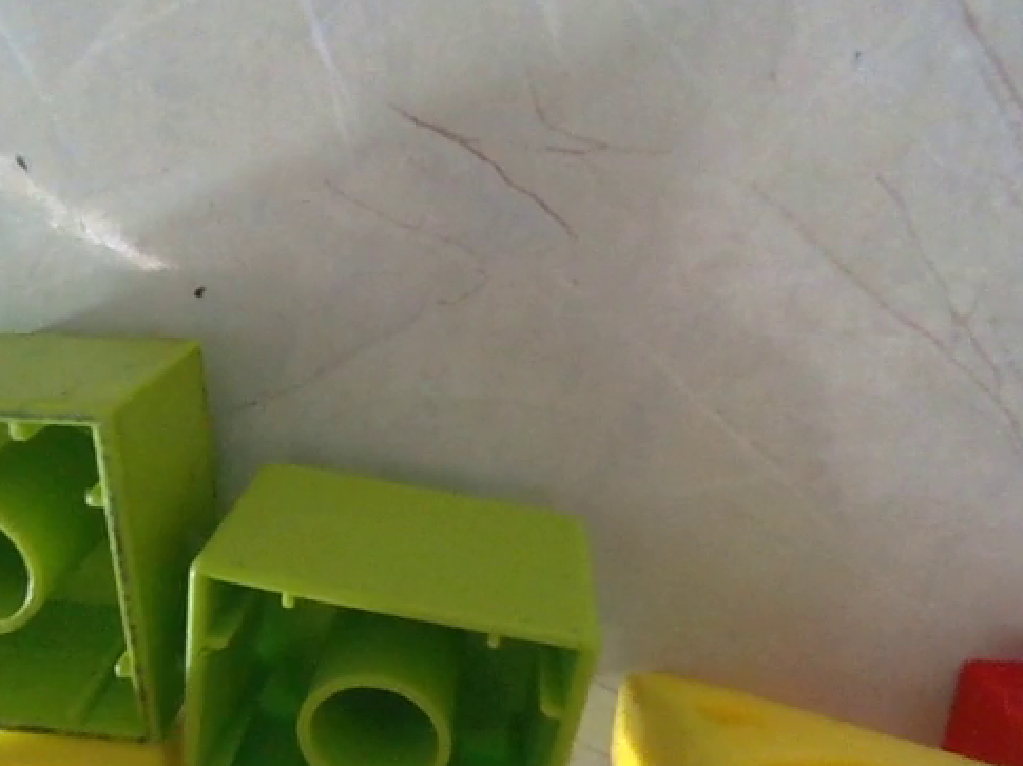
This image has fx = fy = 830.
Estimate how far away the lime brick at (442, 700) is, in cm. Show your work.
Actual span ≈ 3.2 cm
Opposite edges: (189, 654), (580, 725)
Span in pixels = √((580 − 189)² + (725 − 654)²) = 397 px
Distance = focal length × actual span ÷ span in pixels = 830 × 3.2 ÷ 397 = 6.7 cm
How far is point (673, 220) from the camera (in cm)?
7.2
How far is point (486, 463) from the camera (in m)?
0.082
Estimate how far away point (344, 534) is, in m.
0.071
